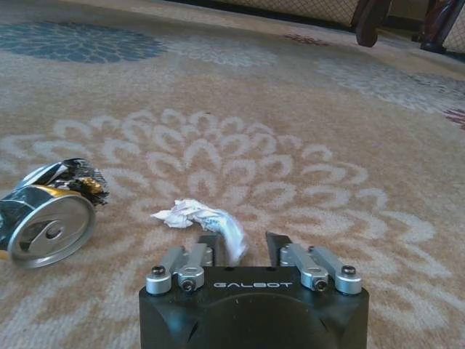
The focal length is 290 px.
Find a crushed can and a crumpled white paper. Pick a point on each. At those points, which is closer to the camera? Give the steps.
Crushed can: at (47, 218), depth ≈ 16.6 cm
Crumpled white paper: at (200, 218), depth ≈ 23.5 cm
Compare the depths: 16.6 < 23.5
Closer to the camera: crushed can
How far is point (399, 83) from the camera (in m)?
0.787
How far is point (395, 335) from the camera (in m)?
0.185
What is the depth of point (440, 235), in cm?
27.6
